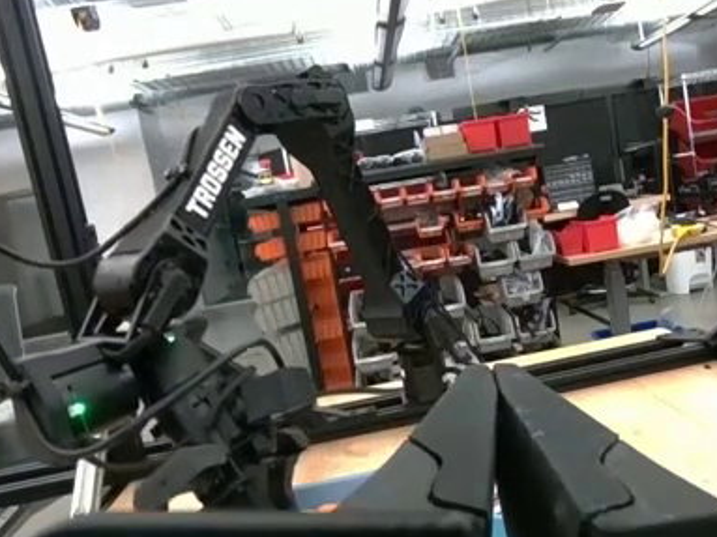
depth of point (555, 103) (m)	4.6
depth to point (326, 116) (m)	0.6
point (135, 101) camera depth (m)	5.1
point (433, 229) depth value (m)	2.3
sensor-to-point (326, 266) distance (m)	2.6
